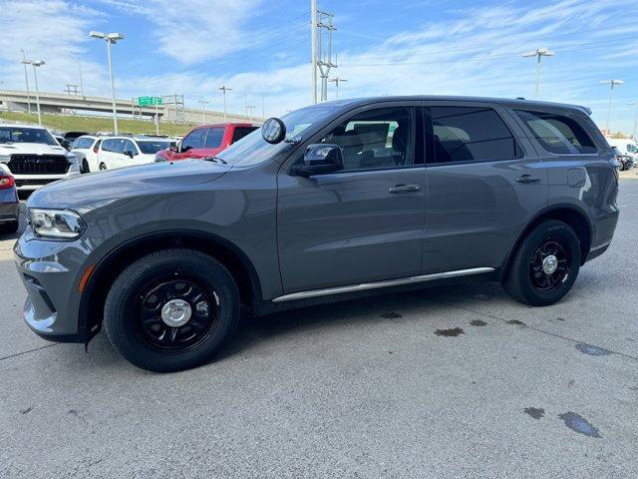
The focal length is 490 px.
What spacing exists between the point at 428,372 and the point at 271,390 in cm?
101

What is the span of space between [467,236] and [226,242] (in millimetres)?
1932

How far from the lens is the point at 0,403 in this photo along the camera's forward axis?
9.19 ft

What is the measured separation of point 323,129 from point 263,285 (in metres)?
1.17

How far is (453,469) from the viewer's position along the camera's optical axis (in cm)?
223

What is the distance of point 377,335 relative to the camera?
3.74m

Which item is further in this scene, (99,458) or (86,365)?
(86,365)

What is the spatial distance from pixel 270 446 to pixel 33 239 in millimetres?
1892

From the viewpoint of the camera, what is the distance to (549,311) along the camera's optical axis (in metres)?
4.31

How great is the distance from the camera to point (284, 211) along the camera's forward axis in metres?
3.22

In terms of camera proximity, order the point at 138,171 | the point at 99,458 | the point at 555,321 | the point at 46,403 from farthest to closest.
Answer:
the point at 555,321 > the point at 138,171 > the point at 46,403 > the point at 99,458

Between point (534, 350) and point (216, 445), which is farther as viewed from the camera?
point (534, 350)

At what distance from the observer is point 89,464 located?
90.0 inches

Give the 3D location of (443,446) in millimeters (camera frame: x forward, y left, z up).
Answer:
(2391, -609, -1014)

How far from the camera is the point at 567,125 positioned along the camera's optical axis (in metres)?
4.46

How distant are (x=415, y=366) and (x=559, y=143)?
2519mm

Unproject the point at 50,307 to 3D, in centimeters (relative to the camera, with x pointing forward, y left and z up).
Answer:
(289, 159, -41)

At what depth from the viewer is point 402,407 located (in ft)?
8.98

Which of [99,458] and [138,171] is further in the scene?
[138,171]

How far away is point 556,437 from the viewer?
2467 millimetres

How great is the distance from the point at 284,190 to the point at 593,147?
311 centimetres

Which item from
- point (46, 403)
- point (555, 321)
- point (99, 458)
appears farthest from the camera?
point (555, 321)

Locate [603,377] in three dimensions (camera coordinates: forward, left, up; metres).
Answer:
(3.09, -1.81, -0.88)
